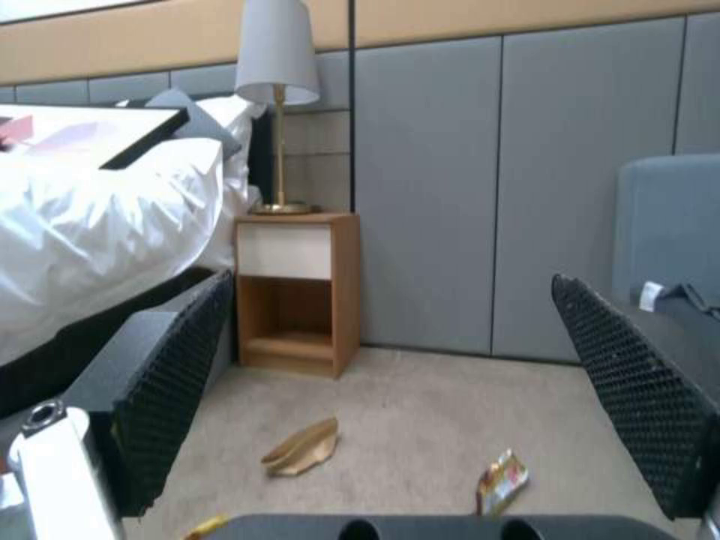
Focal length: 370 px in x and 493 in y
**What is the distance between the camera and the surface at <618, 22>?
1) 0.77 meters
2) 1.86 meters
3) 1.20 meters
4) 2.89 meters**
3

**dist the surface at <549, 97> to the surface at <605, 266>?
1) 0.50 meters
2) 2.22 meters
3) 1.06 meters
4) 0.24 meters**
1

**Give the depth of the surface at <605, 266> relative to the camera.
1) 0.80 meters
2) 1.32 meters**
2

